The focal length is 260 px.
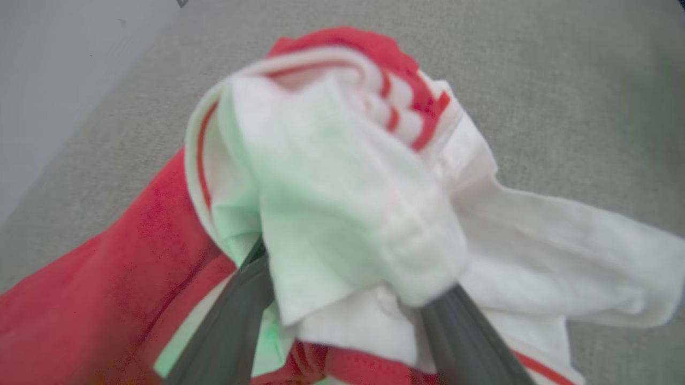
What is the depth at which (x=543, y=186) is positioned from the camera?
0.16 m

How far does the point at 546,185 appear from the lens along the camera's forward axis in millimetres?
157

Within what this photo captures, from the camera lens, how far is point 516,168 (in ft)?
0.53

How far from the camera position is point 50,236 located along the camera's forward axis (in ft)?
0.57

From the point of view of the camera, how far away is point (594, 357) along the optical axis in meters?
0.12

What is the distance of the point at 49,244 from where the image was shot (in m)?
0.17

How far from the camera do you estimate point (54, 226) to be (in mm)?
174
